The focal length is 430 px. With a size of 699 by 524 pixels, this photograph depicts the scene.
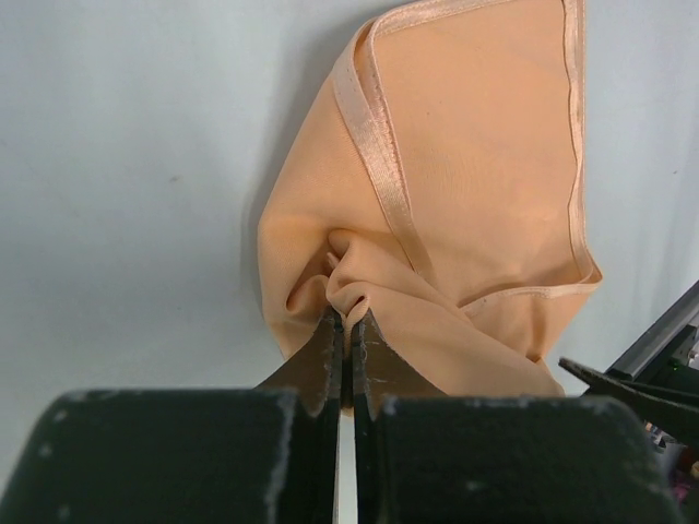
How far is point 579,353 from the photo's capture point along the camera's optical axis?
13.33 inches

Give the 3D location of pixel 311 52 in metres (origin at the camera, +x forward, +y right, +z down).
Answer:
(0.136, -0.013, -0.068)

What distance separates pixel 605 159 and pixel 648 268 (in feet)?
0.551

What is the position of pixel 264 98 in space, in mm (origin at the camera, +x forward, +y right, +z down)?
(130, -27, -51)

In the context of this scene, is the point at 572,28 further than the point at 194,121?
Yes

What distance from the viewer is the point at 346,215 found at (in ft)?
0.499

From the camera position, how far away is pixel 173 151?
0.386 feet

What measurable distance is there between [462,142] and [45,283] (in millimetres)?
158

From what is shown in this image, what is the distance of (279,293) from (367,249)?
0.036 metres

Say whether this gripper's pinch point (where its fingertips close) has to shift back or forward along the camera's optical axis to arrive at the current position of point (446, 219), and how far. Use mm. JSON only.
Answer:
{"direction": "forward", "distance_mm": 39}

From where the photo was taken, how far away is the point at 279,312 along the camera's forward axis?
0.144 meters

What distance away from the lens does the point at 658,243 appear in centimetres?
38.9

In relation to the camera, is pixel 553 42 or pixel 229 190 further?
pixel 553 42

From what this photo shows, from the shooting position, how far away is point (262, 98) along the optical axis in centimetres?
13.0

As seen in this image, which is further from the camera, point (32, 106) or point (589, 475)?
point (32, 106)

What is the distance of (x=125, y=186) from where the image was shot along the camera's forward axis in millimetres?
112

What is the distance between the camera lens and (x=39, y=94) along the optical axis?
0.318 ft

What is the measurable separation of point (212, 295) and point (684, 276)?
1.767 ft

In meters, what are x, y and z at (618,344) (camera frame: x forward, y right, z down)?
(0.398, 0.250, 0.074)

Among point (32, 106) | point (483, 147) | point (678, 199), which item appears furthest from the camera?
point (678, 199)

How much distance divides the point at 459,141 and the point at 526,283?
101 mm

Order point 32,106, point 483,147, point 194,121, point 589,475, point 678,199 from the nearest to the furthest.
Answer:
point 589,475
point 32,106
point 194,121
point 483,147
point 678,199

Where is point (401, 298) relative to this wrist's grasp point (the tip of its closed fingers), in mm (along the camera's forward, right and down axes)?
(14, 20, -5)

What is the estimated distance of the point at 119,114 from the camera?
108mm

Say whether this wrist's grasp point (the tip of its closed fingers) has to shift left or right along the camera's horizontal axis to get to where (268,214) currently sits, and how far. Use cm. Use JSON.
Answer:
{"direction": "left", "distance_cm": 2.5}

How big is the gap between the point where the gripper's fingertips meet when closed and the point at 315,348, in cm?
4.7

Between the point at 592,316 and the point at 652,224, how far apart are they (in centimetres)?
10.8
